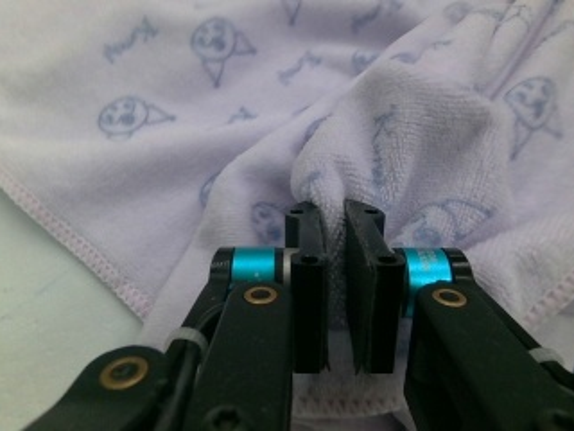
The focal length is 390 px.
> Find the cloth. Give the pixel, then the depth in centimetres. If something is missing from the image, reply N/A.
(379, 135), 13.1 cm
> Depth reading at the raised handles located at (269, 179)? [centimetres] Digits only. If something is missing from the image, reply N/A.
N/A
